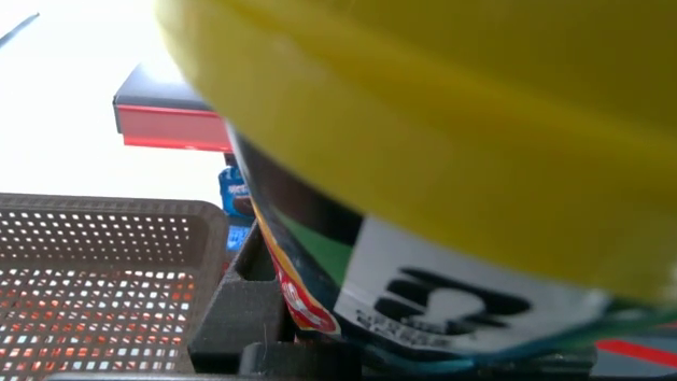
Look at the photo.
Q: What depth does the camera see point 69,304 at?
A: 31.6 cm.
Q: Can you estimate how far point 165,139 is from point 153,231?
A: It's about 8.9 cm.
Q: distance camera point 135,285
A: Point 135,285 sits about 33.6 cm away.
